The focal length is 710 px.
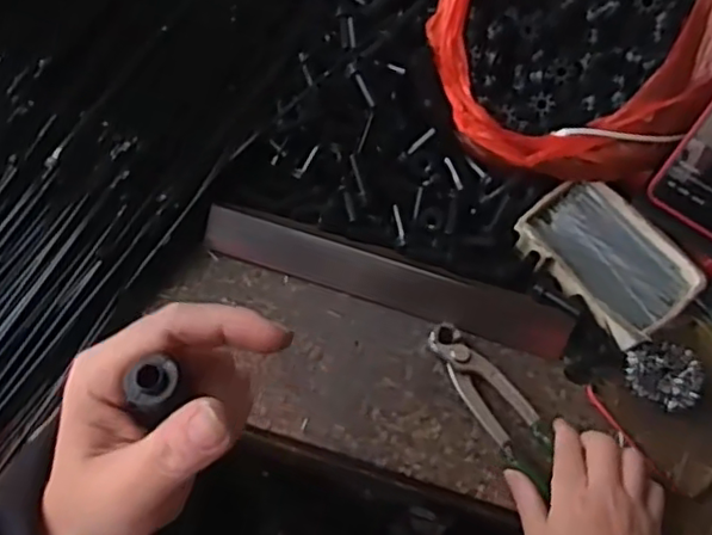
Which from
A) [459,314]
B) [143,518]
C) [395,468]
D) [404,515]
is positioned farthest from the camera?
[404,515]

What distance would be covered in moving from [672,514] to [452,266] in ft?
0.75

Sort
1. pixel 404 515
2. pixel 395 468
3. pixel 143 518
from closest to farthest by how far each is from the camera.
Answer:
pixel 143 518, pixel 395 468, pixel 404 515

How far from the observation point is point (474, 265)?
1.797ft

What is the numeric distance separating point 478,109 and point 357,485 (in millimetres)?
856

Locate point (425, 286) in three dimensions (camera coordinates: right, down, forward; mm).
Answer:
(53, 14, 547)

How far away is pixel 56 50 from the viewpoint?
55.0 centimetres

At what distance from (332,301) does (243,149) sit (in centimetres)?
13.8

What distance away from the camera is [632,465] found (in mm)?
463

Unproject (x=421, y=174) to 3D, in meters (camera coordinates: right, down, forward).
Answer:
(0.052, -0.074, 0.569)

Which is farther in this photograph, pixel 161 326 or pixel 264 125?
pixel 264 125

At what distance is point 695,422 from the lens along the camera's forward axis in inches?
20.58

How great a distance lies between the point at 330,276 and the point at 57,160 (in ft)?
0.74

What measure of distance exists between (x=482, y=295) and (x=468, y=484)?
0.14m

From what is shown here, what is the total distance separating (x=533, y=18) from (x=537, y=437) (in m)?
0.31

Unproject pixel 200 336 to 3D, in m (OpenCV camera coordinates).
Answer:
(-0.055, 0.024, 0.250)

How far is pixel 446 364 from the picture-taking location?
52.3 centimetres

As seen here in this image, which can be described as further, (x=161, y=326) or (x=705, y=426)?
(x=705, y=426)

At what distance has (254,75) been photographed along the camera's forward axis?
1.887 ft

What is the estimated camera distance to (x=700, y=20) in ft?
1.69

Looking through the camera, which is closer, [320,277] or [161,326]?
[161,326]

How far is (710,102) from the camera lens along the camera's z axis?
1.681 feet

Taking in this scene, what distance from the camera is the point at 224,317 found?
0.25 m
